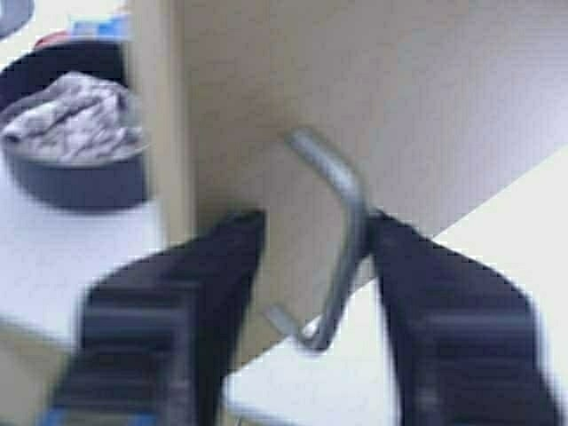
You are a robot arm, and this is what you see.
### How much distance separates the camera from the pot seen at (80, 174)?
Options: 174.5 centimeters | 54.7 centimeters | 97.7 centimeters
54.7 centimeters

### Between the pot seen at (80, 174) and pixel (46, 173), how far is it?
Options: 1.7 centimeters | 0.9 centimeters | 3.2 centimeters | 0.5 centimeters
3.2 centimeters

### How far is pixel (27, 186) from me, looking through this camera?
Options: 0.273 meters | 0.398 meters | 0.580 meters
0.580 meters

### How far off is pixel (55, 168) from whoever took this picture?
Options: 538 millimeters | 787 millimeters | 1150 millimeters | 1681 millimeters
538 millimeters

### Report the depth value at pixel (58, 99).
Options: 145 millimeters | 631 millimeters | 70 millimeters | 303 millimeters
631 millimeters

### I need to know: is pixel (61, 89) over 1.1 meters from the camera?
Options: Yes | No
No

